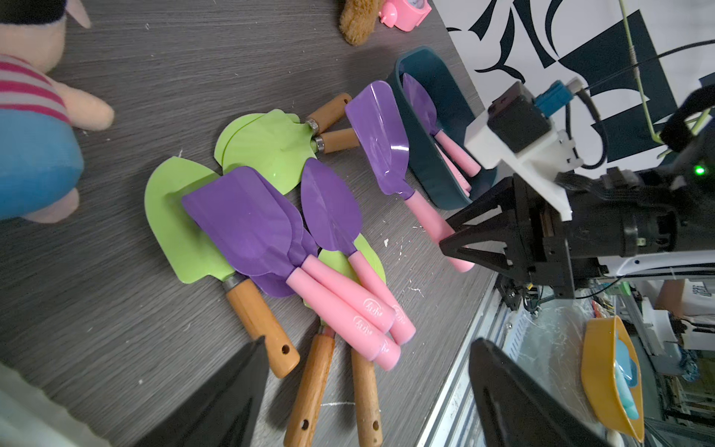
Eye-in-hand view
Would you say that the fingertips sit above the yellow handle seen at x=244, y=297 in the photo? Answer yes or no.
no
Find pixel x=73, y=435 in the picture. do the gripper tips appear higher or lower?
higher
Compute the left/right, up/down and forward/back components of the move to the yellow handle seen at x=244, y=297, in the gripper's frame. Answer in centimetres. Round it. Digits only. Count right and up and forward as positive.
(-10, -6, 9)
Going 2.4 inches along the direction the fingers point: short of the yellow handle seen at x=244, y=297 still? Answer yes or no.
yes
